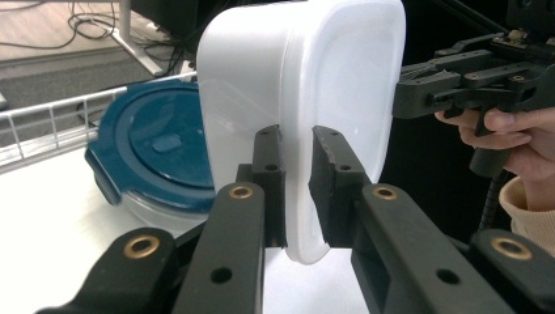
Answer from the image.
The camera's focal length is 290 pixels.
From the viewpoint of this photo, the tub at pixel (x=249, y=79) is 12.7 cm away.
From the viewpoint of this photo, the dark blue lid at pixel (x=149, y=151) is 21.3 cm away.
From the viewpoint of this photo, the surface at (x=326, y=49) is 12.7 cm away.
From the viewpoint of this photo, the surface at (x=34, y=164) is 24.3 cm away.
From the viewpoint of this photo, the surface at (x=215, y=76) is 14.4 cm away.
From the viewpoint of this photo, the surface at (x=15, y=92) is 131.2 cm away.
